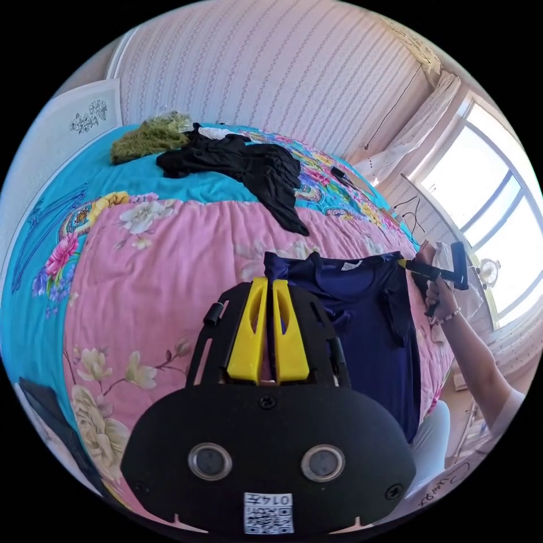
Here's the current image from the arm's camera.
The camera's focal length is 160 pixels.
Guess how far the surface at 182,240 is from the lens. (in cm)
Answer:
31.0 cm
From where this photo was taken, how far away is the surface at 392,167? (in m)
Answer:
1.436 m
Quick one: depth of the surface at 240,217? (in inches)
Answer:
16.4 in
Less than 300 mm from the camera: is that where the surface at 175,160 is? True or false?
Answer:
false
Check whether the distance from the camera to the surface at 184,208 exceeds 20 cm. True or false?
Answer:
true
